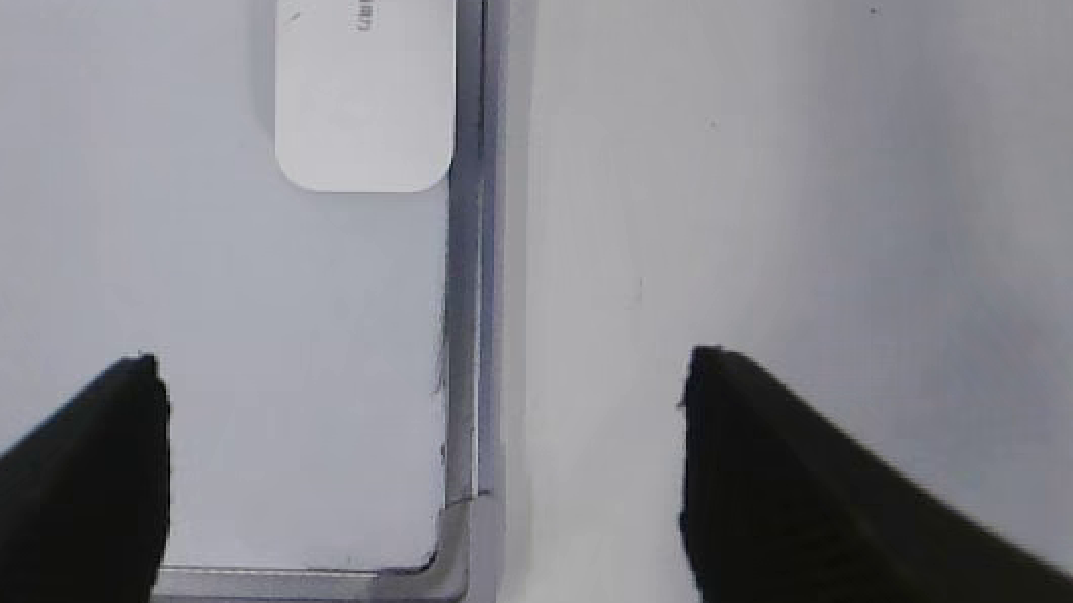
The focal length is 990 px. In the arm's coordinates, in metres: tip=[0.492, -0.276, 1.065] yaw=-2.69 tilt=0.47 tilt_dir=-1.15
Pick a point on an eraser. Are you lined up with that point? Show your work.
Eraser: at (365, 3)
Spot straight below the gripper: (402, 307)
Error right in the image ≈ -0.013 m
Error up in the image ≈ 0.108 m
Image right, in the arm's axes = (cos(yaw), sin(yaw)) = (cos(-2.69), sin(-2.69)) = (-0.900, -0.436)
Image up, in the arm's axes = (-sin(yaw), cos(yaw)) = (0.436, -0.900)
Move = error right × image right + error up × image up = -0.013 × (-0.900, -0.436) + 0.108 × (0.436, -0.900) = (0.059, -0.092) m
Target = tip + move = (0.492, -0.276) + (0.059, -0.092) = (0.551, -0.368) m
Length of the move = √(0.059² + (-0.092)²) = 0.109 m
Lined up (within 0.02 m)? 0.109 ≥ 0.02, so no
